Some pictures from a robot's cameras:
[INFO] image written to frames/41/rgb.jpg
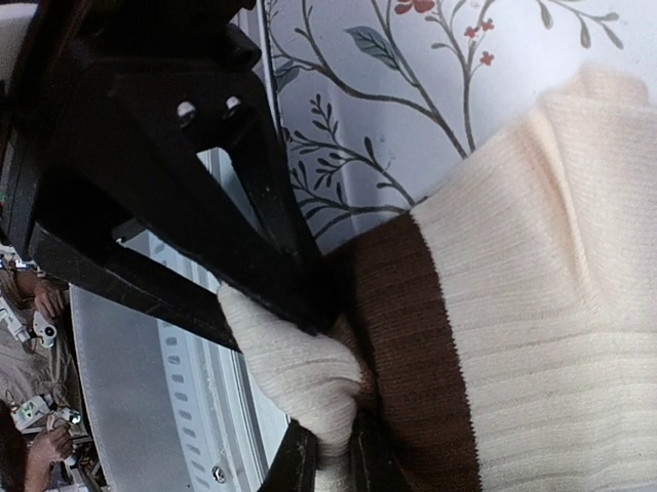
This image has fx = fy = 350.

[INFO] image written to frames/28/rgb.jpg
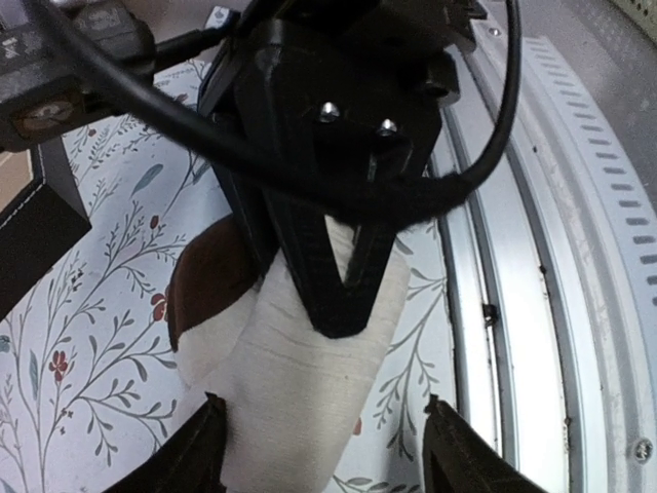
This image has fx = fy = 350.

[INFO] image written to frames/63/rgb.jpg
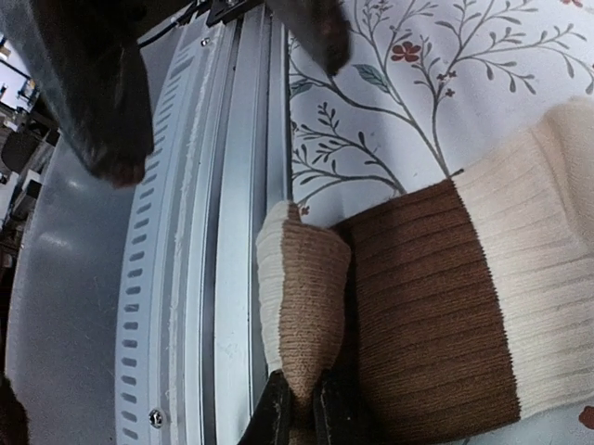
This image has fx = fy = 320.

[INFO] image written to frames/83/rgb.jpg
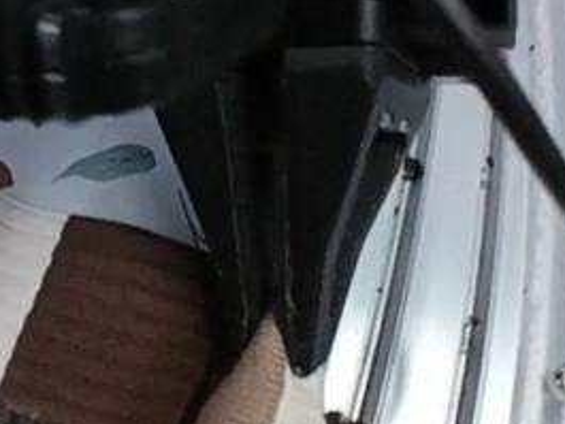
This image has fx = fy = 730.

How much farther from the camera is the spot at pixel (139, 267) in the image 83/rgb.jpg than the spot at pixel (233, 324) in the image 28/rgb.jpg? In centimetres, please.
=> 6.1 centimetres.
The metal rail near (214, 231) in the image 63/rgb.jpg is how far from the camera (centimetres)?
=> 15.5 centimetres.
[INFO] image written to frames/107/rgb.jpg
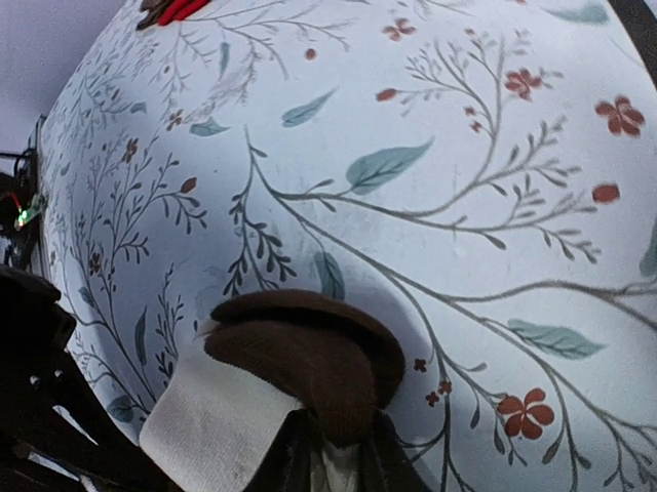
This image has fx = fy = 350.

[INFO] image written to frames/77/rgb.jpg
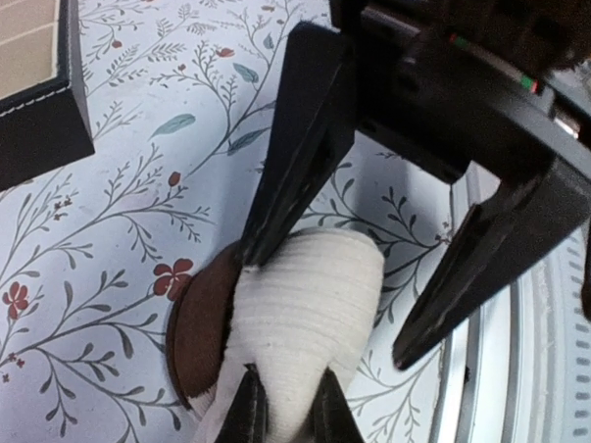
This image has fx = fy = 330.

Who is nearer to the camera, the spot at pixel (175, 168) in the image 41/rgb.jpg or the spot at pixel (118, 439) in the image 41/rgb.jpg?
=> The spot at pixel (175, 168) in the image 41/rgb.jpg.
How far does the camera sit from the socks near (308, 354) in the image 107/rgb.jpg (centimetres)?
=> 9.3 centimetres.
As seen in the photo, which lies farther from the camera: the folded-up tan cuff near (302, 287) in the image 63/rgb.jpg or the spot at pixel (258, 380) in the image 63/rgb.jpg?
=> The spot at pixel (258, 380) in the image 63/rgb.jpg.
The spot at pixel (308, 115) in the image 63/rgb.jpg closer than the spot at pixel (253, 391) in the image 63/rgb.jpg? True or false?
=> False.
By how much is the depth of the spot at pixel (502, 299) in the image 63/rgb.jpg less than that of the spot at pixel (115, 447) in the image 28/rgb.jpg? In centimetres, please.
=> 3.7 centimetres.
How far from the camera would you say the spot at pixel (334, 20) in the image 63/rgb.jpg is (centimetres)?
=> 4.4 centimetres.
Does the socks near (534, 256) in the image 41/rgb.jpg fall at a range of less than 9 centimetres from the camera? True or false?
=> True.
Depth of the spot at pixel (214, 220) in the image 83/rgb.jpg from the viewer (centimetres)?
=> 16.2 centimetres.
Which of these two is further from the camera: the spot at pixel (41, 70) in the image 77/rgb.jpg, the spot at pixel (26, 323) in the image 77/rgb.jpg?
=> The spot at pixel (41, 70) in the image 77/rgb.jpg.
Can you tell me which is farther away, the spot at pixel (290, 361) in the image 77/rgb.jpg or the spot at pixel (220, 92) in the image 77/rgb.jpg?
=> The spot at pixel (220, 92) in the image 77/rgb.jpg.
